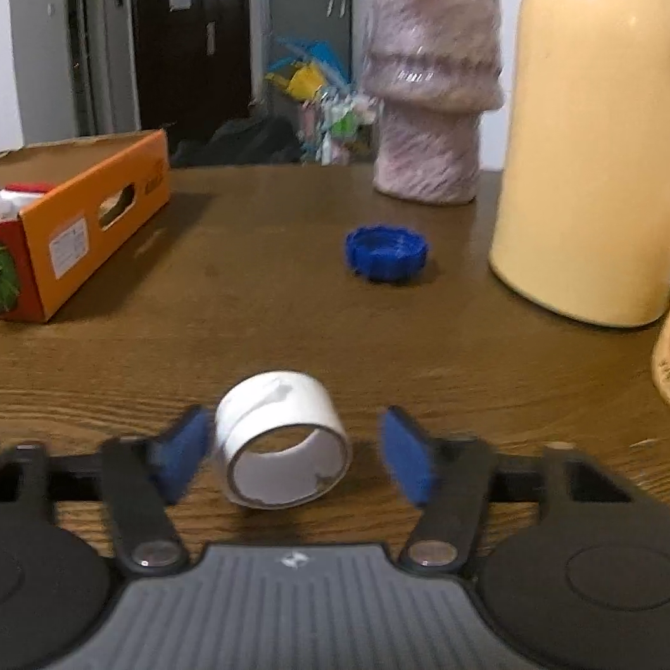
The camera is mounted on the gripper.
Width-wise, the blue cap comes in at 2 inches.
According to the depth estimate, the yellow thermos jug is 8 inches from the camera.
